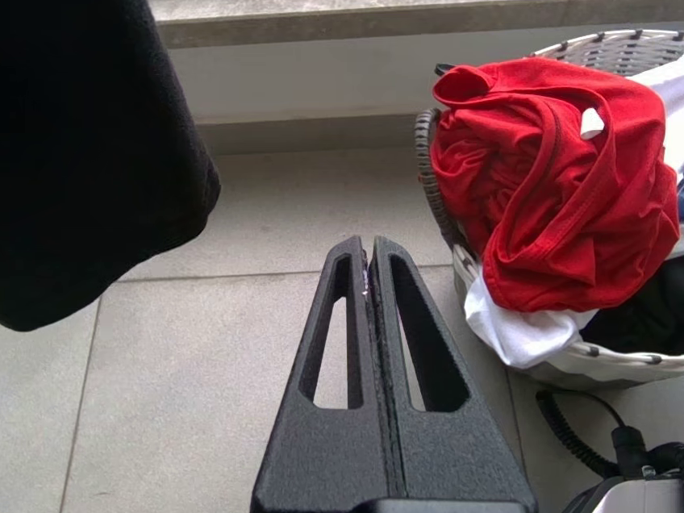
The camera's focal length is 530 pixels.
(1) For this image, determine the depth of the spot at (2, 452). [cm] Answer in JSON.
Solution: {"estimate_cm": 69.2}
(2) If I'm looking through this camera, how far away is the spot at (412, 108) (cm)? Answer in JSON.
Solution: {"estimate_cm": 86.0}
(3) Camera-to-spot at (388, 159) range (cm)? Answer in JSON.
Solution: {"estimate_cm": 92.2}
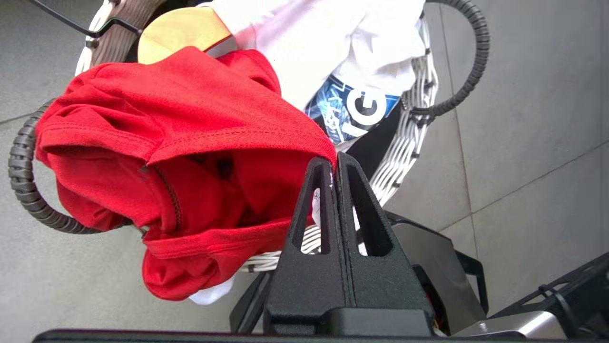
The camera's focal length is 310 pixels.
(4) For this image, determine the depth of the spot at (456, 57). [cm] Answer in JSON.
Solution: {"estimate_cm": 82.0}
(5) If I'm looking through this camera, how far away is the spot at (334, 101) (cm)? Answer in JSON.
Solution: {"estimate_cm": 35.4}
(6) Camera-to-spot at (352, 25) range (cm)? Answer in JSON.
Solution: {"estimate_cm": 32.7}
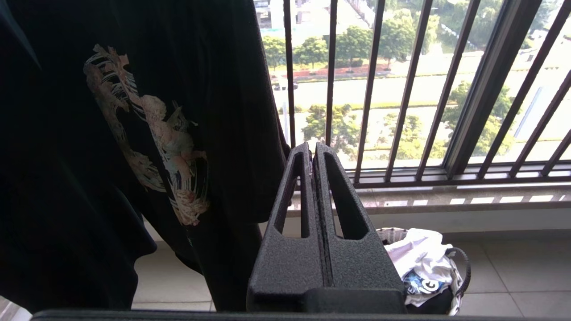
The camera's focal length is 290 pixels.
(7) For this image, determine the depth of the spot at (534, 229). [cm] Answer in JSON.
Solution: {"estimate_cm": 125.6}
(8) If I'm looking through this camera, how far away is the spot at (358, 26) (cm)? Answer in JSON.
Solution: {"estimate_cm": 82.0}
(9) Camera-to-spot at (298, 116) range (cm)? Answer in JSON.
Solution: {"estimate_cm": 103.0}
